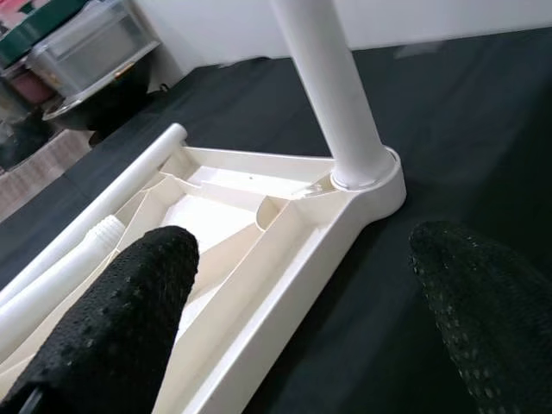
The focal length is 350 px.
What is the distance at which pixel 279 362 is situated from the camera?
20.9cm

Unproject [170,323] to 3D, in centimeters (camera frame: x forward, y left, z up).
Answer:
(8.0, 2.5, -2.7)

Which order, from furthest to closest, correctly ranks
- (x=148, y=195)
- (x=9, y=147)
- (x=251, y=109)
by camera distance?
1. (x=9, y=147)
2. (x=251, y=109)
3. (x=148, y=195)

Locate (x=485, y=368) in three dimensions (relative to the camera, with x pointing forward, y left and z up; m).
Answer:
(0.066, -0.039, -0.031)

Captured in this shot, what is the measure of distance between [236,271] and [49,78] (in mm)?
897

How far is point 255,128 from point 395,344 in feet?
1.12

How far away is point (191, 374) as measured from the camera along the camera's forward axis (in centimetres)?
22.0

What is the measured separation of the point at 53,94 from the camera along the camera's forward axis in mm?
1056

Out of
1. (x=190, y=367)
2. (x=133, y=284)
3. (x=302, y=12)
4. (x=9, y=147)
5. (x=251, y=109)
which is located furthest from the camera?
(x=9, y=147)

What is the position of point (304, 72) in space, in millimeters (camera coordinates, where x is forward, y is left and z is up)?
(198, -15, 75)

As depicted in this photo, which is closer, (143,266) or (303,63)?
(143,266)

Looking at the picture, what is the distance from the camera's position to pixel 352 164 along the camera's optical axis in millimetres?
230

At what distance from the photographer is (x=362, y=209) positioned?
0.24 m

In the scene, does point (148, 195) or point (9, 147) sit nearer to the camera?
point (148, 195)

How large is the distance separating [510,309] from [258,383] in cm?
16.8

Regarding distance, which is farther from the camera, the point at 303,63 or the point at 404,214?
the point at 404,214

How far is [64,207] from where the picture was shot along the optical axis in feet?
1.97

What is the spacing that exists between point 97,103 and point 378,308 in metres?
0.85

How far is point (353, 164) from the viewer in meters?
0.23

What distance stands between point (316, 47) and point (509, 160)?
16.4 centimetres

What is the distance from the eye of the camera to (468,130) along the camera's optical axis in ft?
0.93

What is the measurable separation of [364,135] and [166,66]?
0.86 metres

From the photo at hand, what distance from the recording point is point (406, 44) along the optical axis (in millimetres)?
452
